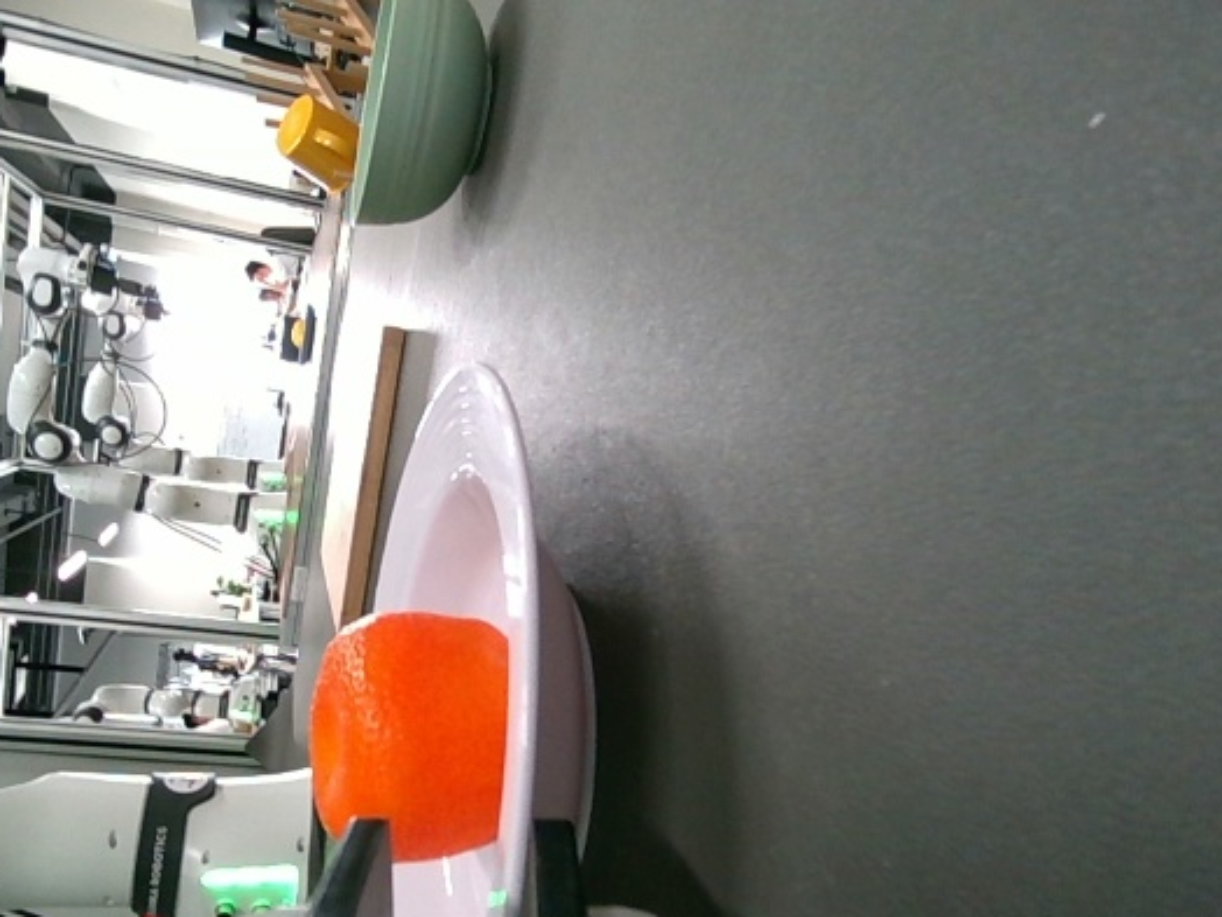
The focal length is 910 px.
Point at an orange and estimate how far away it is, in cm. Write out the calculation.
Pixel: (411, 736)
Endpoints: (406, 862), (412, 612)
Size in the image = √((412 − 406)² + (862 − 612)²) = 250 px
Physical size ≈ 5.7 cm
Distance = focal length × physical size ÷ size in the image = 910 × 5.7 ÷ 250 = 20.7 cm
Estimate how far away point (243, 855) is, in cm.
74.8
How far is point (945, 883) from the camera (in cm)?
11.0
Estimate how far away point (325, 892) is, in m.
0.135
